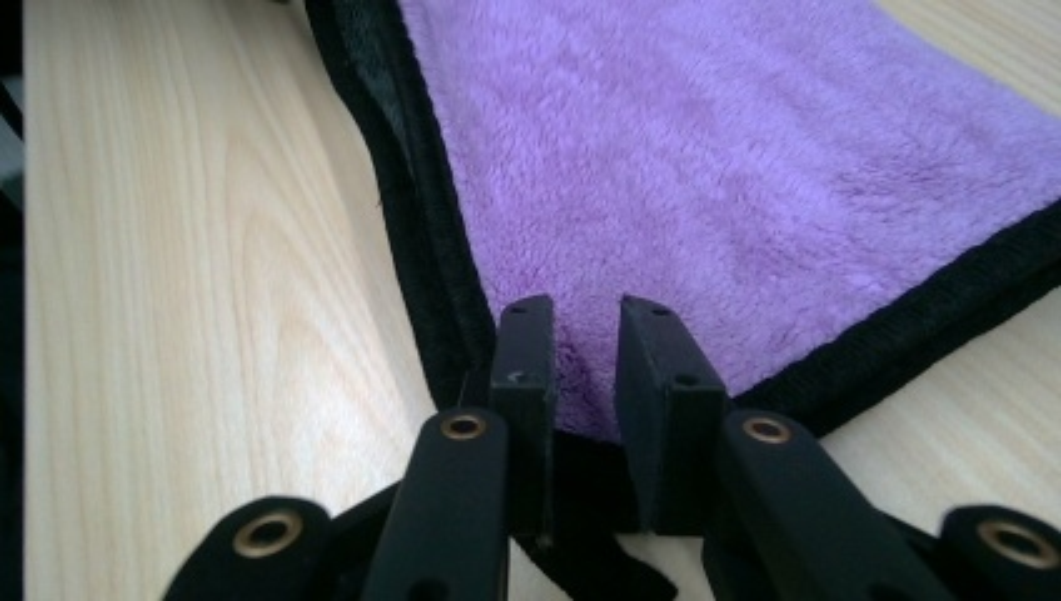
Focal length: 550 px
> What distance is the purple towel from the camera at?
14.2 cm
